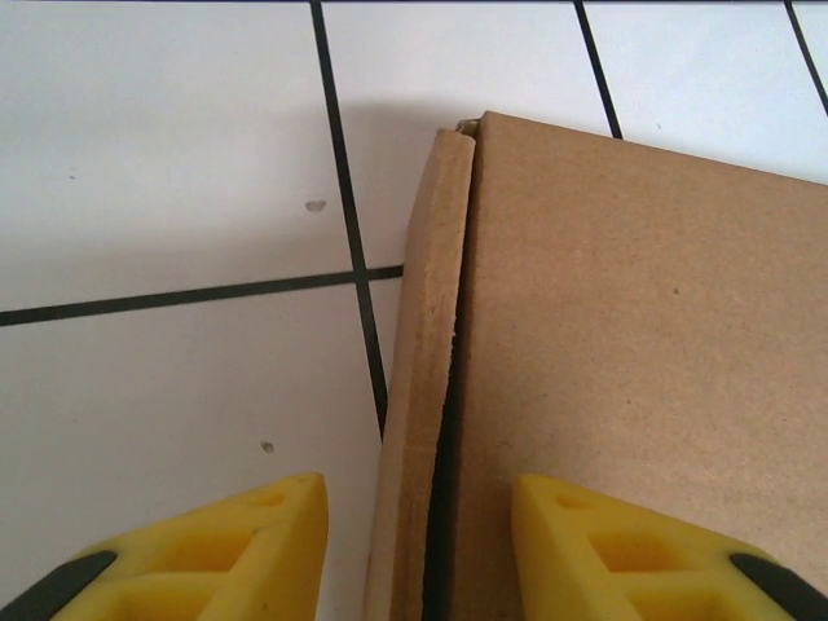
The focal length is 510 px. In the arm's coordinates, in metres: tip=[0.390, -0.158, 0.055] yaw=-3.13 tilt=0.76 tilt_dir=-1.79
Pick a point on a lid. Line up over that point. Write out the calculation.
Lid: pixel (621, 298)
Spot straight below the gripper: (419, 499)
Offset right in the image ≈ 0.046 m
Offset up in the image ≈ 0.041 m
Image right, in the arm's axes = (cos(yaw), sin(yaw)) = (cos(-3.13), sin(-3.13)) = (-1.000, -0.012)
Image up, in the arm's axes = (-sin(yaw), cos(yaw)) = (0.012, -1.000)
Move = offset right * image right + offset up * image up = 0.046 * (-1.000, -0.012) + 0.041 * (0.012, -1.000) = (-0.046, -0.042) m
Goal = tip + move = (0.390, -0.158) + (-0.046, -0.042) = (0.344, -0.200) m
Distance to move = sqrt((-0.046)^2 + (-0.042)^2) = 0.062 m
Lined up before the move (within 0.02 m)? 0.062 >= 0.02, so no
